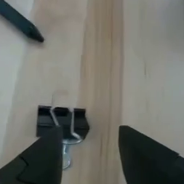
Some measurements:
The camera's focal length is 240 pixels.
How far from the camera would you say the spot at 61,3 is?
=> 197 mm
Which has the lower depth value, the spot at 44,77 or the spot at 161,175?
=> the spot at 161,175
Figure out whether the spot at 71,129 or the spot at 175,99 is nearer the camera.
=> the spot at 71,129
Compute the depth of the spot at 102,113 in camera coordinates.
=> 182 mm
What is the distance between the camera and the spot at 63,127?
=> 164 mm
